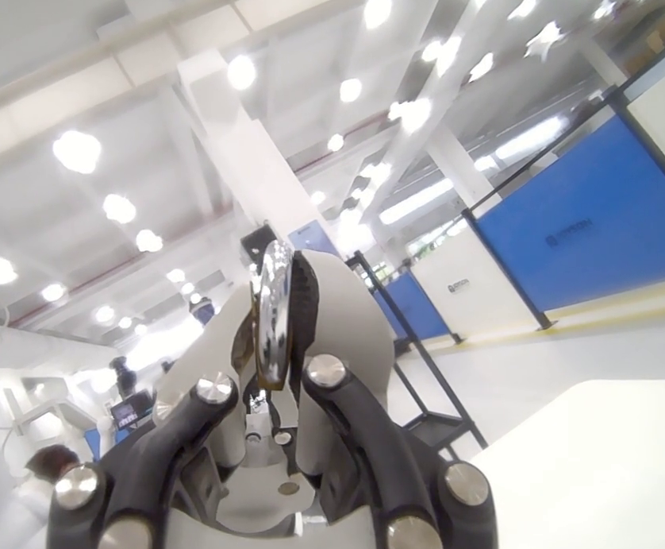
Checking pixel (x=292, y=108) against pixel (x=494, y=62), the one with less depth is pixel (x=292, y=108).
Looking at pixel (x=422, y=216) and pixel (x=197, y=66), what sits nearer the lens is pixel (x=197, y=66).
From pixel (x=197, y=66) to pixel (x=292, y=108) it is 1.71m.
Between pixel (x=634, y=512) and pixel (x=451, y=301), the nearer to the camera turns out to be pixel (x=634, y=512).
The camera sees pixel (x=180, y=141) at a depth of 3.81m.
